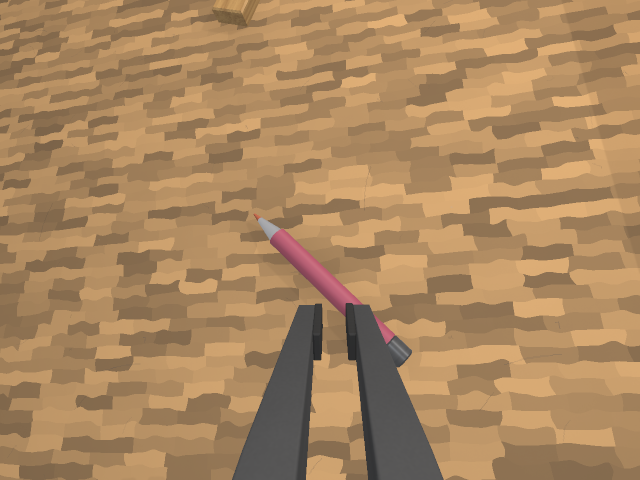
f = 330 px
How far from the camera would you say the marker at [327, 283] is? 22.2 cm
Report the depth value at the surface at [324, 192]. 25.4 cm
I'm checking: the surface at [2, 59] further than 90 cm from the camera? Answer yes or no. no
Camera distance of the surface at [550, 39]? 25.2 cm
